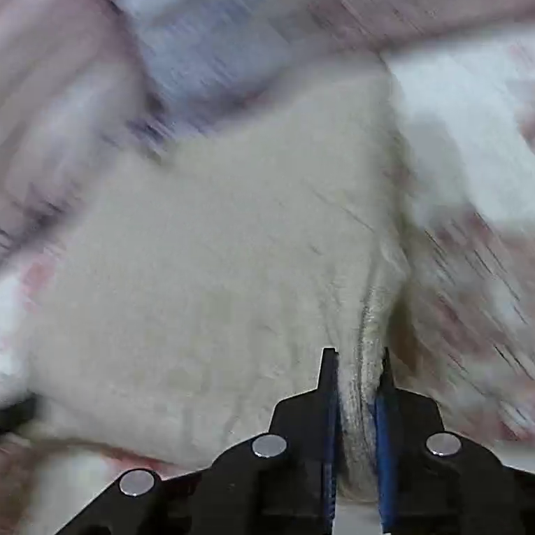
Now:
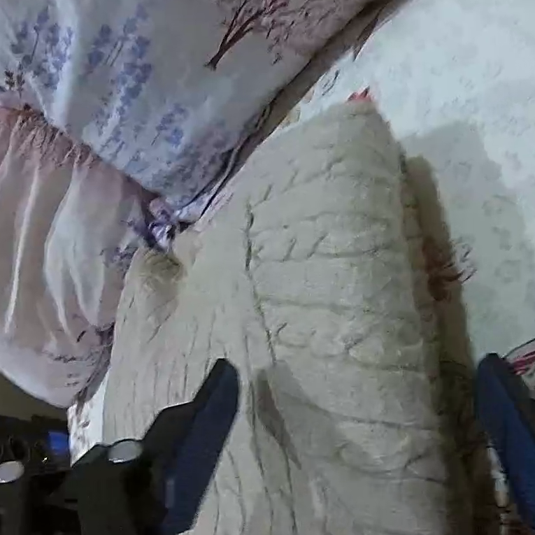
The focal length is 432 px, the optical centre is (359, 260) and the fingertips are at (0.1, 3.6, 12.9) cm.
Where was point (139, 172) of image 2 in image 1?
[168, 82]
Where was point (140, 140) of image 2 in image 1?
[193, 59]
